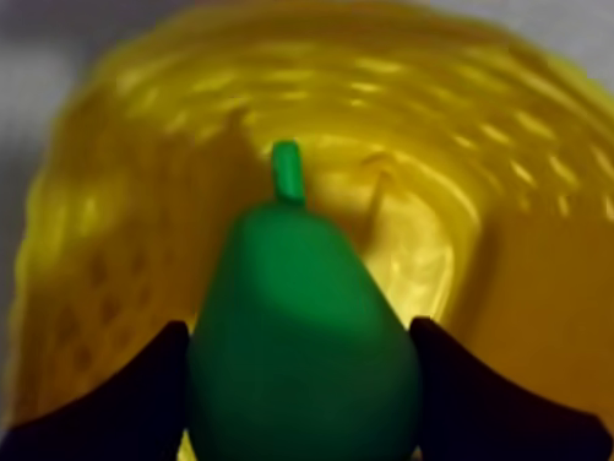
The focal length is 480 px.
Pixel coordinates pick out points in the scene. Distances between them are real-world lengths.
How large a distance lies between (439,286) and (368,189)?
54mm

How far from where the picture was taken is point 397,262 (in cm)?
20.4

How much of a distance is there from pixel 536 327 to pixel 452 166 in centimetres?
7.3

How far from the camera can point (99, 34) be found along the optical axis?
200 millimetres

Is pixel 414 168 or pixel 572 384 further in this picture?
pixel 414 168

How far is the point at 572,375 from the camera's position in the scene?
0.470 feet

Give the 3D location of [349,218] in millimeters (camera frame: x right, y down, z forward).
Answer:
(18, -5, 201)

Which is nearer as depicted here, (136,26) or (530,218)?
(530,218)

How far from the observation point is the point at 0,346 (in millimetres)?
207

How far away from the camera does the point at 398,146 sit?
0.19 meters

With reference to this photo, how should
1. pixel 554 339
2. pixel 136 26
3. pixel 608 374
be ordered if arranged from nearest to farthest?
pixel 608 374 < pixel 554 339 < pixel 136 26

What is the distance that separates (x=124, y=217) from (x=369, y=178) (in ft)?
0.34

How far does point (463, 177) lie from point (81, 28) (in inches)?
7.55

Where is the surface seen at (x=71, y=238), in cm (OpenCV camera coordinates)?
(-6.6, 0.2, 12.1)

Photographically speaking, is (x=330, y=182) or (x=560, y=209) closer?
(x=560, y=209)

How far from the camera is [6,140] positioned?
0.20 meters

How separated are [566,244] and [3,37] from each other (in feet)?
0.92

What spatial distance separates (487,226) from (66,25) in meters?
0.22

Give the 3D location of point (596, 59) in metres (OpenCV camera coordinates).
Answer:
(0.163, -0.096, 0.218)

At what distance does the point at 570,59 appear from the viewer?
0.22 m

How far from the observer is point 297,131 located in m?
0.18

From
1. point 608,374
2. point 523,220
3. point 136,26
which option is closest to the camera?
point 608,374

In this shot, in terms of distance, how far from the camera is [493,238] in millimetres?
199
